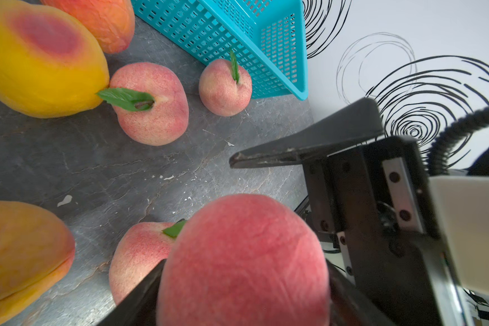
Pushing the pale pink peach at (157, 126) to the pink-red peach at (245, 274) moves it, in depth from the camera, closer
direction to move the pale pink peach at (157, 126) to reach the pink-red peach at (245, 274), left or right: right
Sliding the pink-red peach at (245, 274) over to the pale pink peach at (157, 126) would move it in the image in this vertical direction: up.
